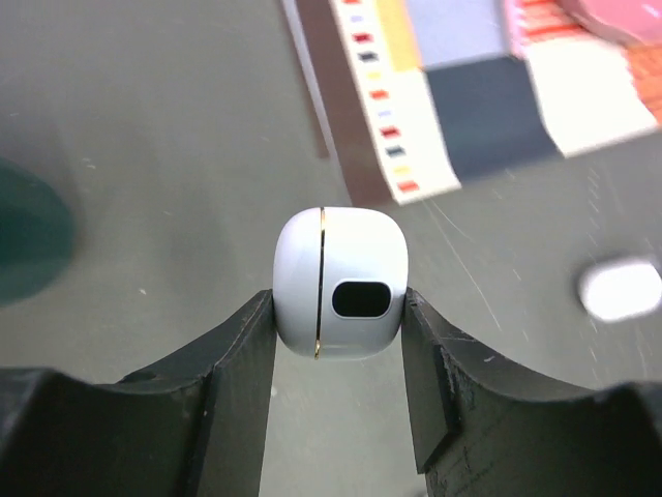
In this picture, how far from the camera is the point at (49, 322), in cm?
About 24.3 cm.
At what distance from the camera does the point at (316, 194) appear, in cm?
About 27.9 cm.
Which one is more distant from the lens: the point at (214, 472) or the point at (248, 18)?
The point at (248, 18).
